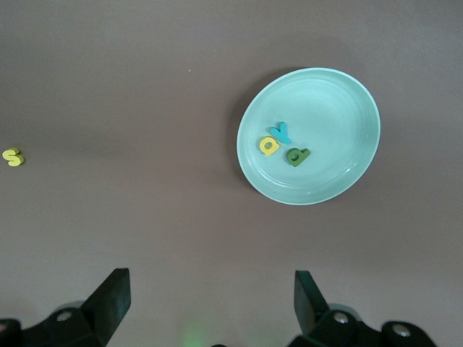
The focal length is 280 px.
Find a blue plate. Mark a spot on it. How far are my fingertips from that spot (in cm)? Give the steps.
Where the fingertips would meet: pixel (214, 276), depth ≈ 16.4 cm
Blue plate: pixel (327, 108), depth ≈ 38.6 cm
Forward = object depth - fingertip depth = 38.6 - 16.4 = 22.2 cm
Right of the fingertips ≈ 14.1 cm
Down from the fingertips ≈ -15.1 cm
Distance = √(forward² + right² + down²) = √(22.2² + 14.1² + (-15.1)²) = 30.3 cm
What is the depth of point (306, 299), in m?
0.122
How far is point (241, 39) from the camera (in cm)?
34.8
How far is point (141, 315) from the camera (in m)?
0.556
